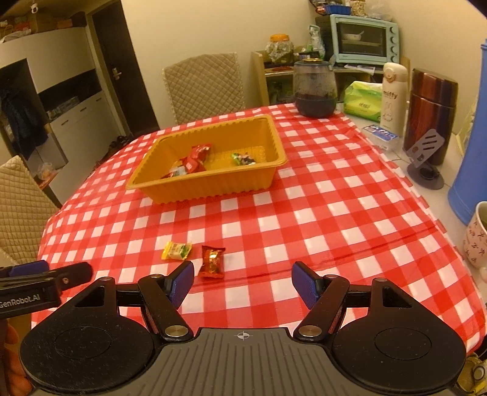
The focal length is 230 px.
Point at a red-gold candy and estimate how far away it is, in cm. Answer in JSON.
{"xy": [212, 262], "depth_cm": 27.7}
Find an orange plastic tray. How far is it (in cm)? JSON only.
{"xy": [212, 182], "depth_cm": 36.1}
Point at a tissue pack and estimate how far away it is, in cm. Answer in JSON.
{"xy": [362, 100], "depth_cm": 53.4}
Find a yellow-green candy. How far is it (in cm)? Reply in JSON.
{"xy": [176, 250], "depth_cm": 30.8}
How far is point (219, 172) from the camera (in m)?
0.331
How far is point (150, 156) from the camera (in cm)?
43.8
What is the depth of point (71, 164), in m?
1.873
